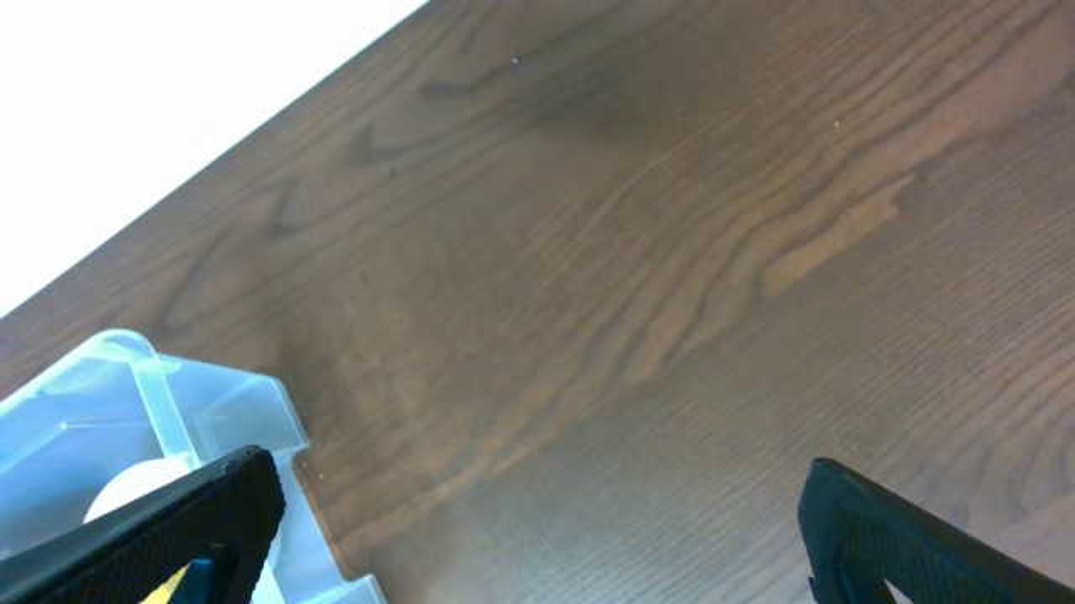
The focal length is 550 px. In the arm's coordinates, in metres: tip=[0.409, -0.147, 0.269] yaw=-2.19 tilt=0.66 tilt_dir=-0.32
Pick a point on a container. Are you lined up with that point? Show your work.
Container: pixel (128, 405)
Where the gripper would land if it went straight down: (624, 432)
Offset right in the image ≈ -0.320 m
Offset up in the image ≈ 0.014 m
Image right, in the arm's axes = (cos(yaw), sin(yaw)) = (cos(-2.19), sin(-2.19)) = (-0.580, -0.814)
Image up, in the arm's axes = (-sin(yaw), cos(yaw)) = (0.814, -0.580)
Move = offset right * image right + offset up * image up = -0.320 * (-0.580, -0.814) + 0.014 * (0.814, -0.580) = (0.197, 0.252) m
Goal = tip + move = (0.409, -0.147) + (0.197, 0.252) = (0.606, 0.105) m
Length of the move = sqrt(0.197^2 + 0.252^2) = 0.320 m
Lined up (within 0.02 m)? 0.320 >= 0.02, so no
